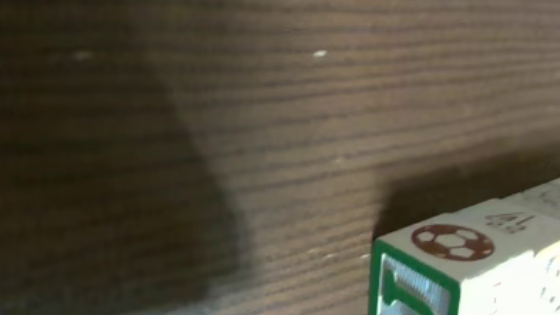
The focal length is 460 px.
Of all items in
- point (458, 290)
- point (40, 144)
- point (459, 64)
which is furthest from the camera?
point (459, 64)

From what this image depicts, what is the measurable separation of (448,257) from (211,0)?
83mm

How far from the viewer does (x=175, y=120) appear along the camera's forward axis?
0.091m

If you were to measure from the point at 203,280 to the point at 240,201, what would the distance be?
19mm

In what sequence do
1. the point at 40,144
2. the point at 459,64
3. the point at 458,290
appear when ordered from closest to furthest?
the point at 40,144 → the point at 458,290 → the point at 459,64

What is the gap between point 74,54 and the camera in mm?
78

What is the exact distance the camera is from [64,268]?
0.084 m

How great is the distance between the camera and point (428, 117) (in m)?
0.133

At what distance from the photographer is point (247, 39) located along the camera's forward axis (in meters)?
0.096

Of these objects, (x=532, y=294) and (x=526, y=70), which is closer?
(x=532, y=294)

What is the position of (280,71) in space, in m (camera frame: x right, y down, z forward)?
(0.000, -0.018, 0.102)

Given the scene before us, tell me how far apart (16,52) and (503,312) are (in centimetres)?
12.5

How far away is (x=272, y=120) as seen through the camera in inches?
4.06

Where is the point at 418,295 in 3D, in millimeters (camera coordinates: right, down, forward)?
(36, 36, 118)

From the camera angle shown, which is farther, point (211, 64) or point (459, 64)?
point (459, 64)

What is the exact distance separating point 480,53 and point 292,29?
68 millimetres

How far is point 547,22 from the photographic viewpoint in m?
0.156

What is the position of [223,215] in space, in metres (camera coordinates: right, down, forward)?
(-0.013, 0.013, 0.101)

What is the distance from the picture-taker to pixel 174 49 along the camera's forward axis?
3.45 inches

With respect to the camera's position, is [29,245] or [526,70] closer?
[29,245]

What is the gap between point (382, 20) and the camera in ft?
0.377

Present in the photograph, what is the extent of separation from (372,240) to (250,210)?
4.4 centimetres
